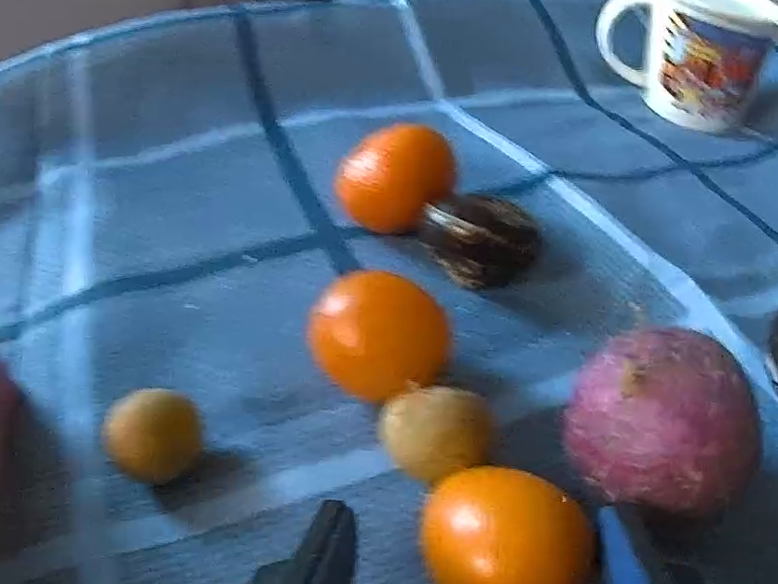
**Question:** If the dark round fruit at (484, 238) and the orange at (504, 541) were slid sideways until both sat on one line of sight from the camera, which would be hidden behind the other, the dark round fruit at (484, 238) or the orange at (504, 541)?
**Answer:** the dark round fruit

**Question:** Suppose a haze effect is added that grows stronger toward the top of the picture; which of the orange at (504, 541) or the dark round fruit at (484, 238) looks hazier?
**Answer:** the dark round fruit

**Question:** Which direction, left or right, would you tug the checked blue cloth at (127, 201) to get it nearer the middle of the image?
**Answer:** right

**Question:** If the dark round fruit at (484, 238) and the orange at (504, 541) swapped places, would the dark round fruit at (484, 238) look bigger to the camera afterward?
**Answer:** yes

